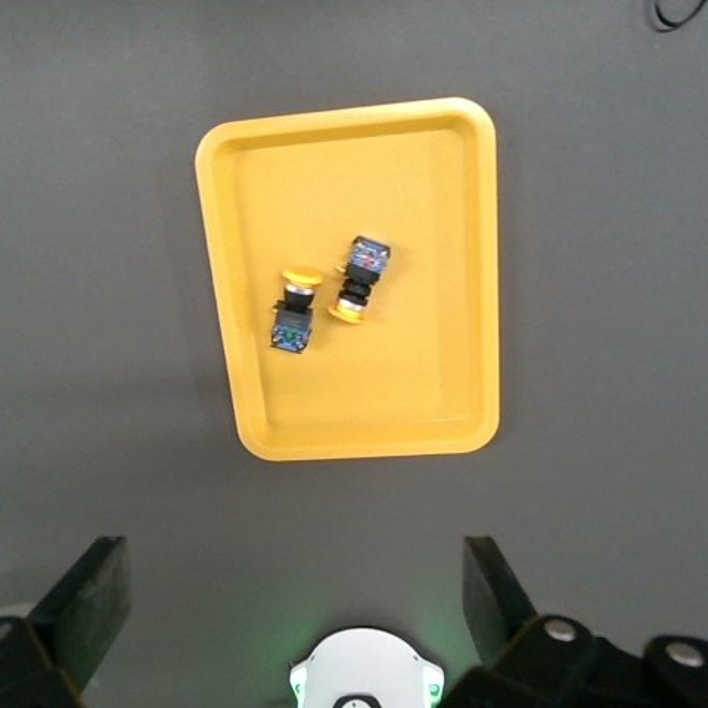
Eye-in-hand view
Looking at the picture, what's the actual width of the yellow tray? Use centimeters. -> 26.3
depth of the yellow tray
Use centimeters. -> 52.7
